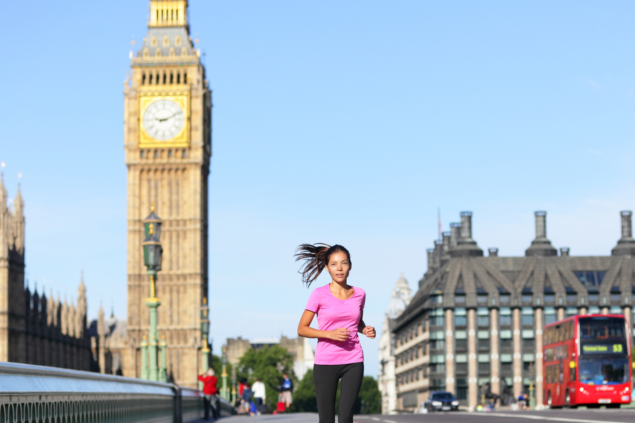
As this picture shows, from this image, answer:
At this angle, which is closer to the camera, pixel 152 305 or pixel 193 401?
pixel 152 305

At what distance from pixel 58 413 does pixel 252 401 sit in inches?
1583

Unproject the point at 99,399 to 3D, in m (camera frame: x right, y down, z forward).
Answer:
(-2.82, 2.44, 14.91)

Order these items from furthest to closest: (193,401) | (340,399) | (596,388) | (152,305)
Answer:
(596,388) > (193,401) > (152,305) > (340,399)

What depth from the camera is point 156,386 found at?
22.5 metres

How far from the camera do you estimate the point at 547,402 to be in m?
51.1

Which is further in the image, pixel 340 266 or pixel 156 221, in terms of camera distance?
pixel 156 221

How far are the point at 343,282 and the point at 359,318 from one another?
0.32 m

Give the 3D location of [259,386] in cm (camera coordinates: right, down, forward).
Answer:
(-226, 683, 4486)

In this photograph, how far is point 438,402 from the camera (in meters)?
61.6

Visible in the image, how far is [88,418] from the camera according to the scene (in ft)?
46.2

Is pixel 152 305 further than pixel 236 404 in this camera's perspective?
No

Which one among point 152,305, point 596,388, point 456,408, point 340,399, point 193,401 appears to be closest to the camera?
point 340,399

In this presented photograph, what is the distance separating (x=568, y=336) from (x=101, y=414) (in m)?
29.3

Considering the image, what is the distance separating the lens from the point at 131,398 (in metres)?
18.3

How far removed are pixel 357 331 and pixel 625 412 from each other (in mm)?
22169

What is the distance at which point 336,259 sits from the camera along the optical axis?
9300 millimetres

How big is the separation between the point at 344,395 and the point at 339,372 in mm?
189

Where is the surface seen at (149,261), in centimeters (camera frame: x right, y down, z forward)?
(-394, 117, 2699)

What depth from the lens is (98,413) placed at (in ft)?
49.0

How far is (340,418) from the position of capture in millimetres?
9176

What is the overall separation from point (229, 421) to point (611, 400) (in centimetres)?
1542

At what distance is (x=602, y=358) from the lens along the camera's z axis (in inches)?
1634
